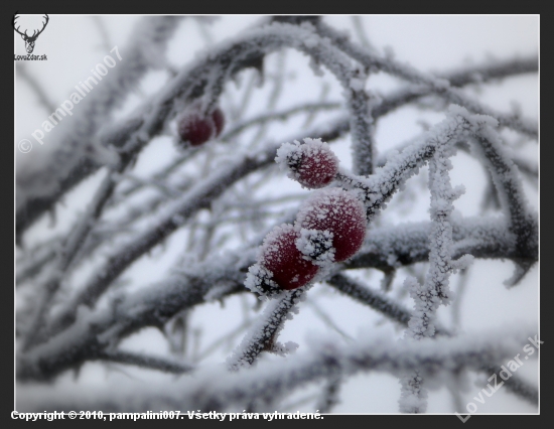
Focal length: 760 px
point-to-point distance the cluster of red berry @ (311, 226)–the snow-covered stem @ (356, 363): 2.4 cm.
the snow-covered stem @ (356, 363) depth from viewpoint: 12.3 cm.
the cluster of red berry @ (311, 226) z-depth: 13.0 cm.
